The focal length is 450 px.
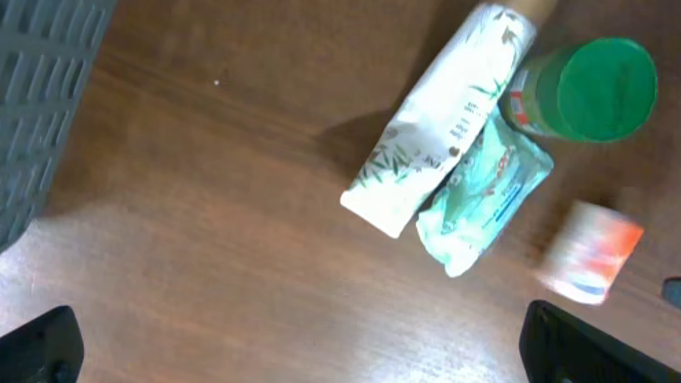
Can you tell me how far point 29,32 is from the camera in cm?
20.4

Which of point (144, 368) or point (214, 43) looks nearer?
point (214, 43)

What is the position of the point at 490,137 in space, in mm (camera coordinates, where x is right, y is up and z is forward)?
(110, 40, 336)

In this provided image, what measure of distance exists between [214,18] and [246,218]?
16.1cm

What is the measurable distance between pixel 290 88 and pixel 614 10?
267mm

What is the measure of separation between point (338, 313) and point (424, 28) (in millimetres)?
247

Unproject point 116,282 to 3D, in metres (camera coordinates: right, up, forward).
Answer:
(-0.189, -0.077, 0.364)

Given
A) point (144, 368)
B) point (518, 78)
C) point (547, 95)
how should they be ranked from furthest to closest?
point (144, 368) → point (518, 78) → point (547, 95)

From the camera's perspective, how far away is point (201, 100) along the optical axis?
0.343 meters

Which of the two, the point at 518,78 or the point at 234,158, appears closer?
the point at 518,78

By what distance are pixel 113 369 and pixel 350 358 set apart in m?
0.207

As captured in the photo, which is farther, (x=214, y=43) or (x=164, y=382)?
(x=164, y=382)

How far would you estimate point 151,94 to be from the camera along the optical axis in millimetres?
338

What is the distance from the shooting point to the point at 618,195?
15.70 inches

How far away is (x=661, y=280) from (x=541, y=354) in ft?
1.345

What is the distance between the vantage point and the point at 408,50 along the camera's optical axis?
35.5cm

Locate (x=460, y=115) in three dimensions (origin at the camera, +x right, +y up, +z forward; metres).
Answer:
(0.087, 0.055, 0.330)

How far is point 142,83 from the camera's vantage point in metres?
0.335

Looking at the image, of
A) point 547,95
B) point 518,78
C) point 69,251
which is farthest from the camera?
point 69,251

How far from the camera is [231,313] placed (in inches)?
14.98

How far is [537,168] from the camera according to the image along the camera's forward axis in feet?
1.182

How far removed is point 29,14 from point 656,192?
18.68 inches

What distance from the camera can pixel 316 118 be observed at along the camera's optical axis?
357mm
